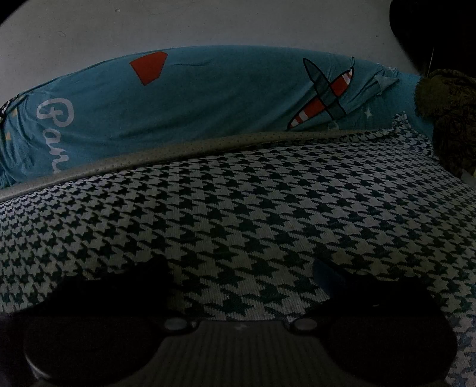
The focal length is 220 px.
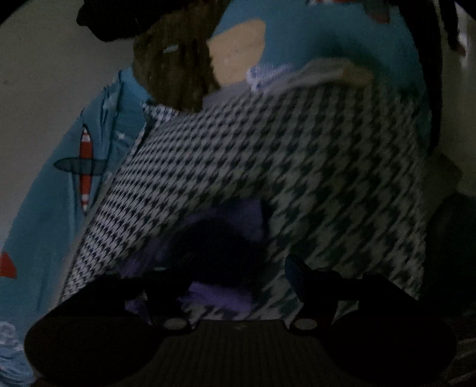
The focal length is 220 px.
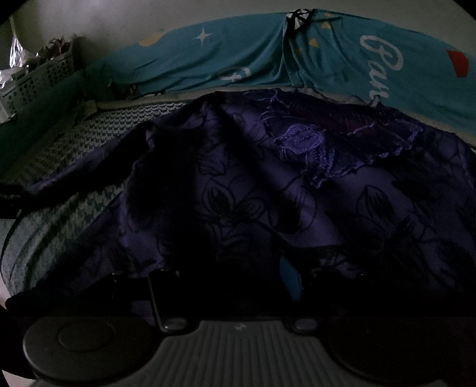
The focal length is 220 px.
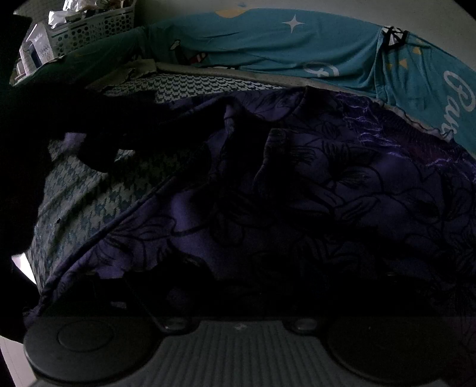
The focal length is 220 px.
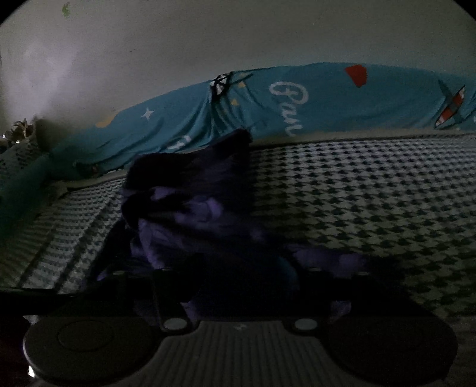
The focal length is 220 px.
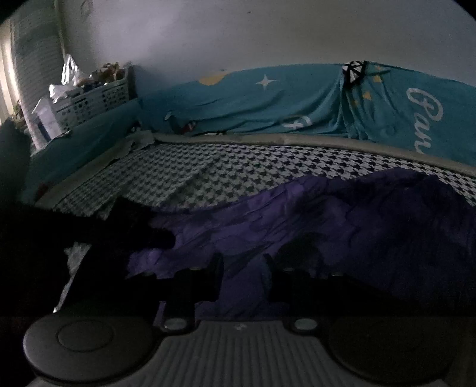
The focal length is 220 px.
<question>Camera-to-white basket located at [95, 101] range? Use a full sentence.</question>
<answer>From the viewpoint of this photo, the white basket located at [95, 101] is 629 mm away.</answer>
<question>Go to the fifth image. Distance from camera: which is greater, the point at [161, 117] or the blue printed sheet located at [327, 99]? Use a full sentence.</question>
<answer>Between the point at [161, 117] and the blue printed sheet located at [327, 99], the one lying at greater depth is the point at [161, 117].</answer>
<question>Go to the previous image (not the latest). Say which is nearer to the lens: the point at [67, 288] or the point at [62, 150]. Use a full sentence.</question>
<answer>The nearer to the camera, of the point at [67, 288] and the point at [62, 150], is the point at [67, 288].</answer>
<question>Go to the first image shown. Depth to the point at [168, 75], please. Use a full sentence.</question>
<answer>From where the picture was taken, the point at [168, 75] is about 277 mm away.</answer>
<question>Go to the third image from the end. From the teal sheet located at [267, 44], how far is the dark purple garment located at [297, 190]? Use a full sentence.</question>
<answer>Measured point to point, the teal sheet located at [267, 44] and the dark purple garment located at [297, 190] are 377 mm apart.</answer>
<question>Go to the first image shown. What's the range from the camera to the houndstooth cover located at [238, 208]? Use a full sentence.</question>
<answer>The houndstooth cover located at [238, 208] is at a depth of 200 mm.</answer>
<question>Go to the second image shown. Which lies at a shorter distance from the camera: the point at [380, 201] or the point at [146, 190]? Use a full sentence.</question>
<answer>Of the two, the point at [380, 201] and the point at [146, 190], the one nearest the camera is the point at [380, 201].</answer>
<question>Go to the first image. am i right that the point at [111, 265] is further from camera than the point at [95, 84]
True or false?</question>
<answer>False</answer>
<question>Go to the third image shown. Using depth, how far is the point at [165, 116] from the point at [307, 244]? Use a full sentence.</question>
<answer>The 3D distance between the point at [165, 116] and the point at [307, 244] comes to 303 mm.</answer>
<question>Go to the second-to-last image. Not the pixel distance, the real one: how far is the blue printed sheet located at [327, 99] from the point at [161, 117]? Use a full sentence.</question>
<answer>Measured point to point, the blue printed sheet located at [327, 99] and the point at [161, 117] are 396 mm apart.</answer>
